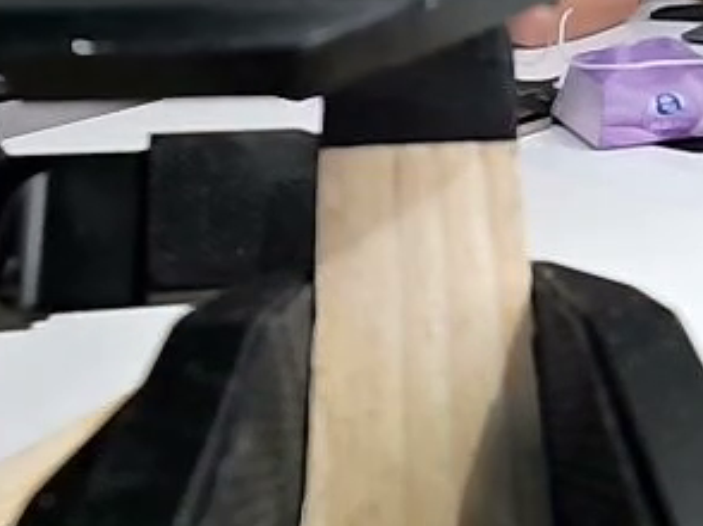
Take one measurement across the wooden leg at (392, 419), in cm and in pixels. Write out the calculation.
Physical size ≈ 2.7 cm
Edge pixels: (312, 419), (539, 419)
Size in pixels = 539 - 312 = 227 px
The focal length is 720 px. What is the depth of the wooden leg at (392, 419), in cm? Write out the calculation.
Depth = focal length × physical size / size in pixels = 720 × 2.7 / 227 = 8.6 cm
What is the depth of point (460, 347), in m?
0.088
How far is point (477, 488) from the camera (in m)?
0.083
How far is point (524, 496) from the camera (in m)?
0.083
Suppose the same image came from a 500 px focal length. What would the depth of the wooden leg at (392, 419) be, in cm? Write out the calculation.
Depth = focal length × physical size / size in pixels = 500 × 2.7 / 227 = 5.9 cm
